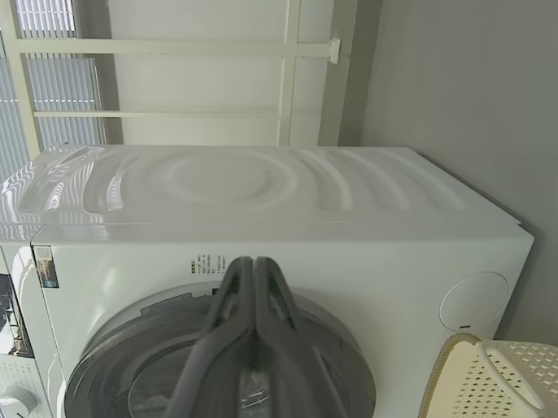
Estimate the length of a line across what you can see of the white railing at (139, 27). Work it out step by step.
Actual size ≈ 81.0 cm
Edge pixels: (2, 34), (298, 20)
Size in the image = √((298 - 2)² + (34 - 20)²) = 296 px
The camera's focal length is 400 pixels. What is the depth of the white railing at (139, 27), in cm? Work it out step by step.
Depth = focal length · actual size / size in the image = 400 · 81.0 / 296 = 109.5 cm
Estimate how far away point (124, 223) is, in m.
0.54
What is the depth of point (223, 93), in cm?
123.3
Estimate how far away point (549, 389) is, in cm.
41.1
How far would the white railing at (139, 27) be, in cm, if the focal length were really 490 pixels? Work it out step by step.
Depth = focal length · actual size / size in the image = 490 · 81.0 / 296 = 134.1 cm
